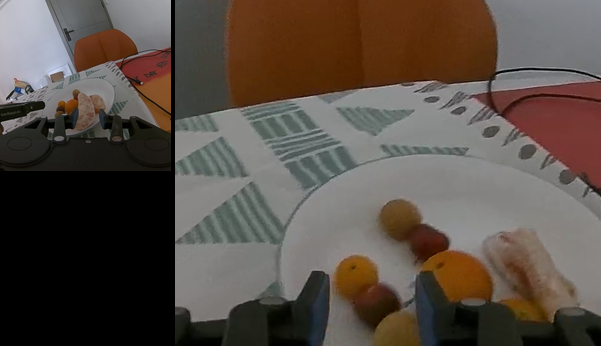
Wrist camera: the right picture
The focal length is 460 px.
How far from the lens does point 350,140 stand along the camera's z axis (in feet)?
1.326

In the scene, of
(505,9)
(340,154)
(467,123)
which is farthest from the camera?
(505,9)

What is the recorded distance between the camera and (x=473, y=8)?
0.764 meters

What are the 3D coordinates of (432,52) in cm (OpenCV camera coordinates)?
(7.8, -21.0, 78.2)

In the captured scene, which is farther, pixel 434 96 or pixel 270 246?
pixel 434 96

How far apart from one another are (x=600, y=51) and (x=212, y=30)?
126.3cm

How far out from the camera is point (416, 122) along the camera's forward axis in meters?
0.448

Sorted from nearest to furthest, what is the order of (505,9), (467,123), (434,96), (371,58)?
(467,123) → (434,96) → (371,58) → (505,9)

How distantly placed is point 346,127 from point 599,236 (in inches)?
9.78

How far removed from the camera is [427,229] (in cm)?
28.4

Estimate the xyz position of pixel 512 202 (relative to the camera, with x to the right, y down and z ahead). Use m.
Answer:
(0.088, 0.021, 0.315)

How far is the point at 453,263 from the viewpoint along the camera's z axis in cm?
23.9

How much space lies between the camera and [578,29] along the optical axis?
0.905m

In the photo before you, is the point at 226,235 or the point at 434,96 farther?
the point at 434,96

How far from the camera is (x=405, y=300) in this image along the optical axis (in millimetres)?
260

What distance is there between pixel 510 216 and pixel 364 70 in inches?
20.14

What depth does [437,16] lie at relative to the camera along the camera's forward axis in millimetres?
770

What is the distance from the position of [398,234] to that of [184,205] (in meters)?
0.156

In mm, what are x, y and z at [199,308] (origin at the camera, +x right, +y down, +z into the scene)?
(-107, 77, 238)

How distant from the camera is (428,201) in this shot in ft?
1.039

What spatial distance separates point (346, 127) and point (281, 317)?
33.6 cm

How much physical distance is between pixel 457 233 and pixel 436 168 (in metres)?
0.050

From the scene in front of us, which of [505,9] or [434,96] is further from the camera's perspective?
[505,9]
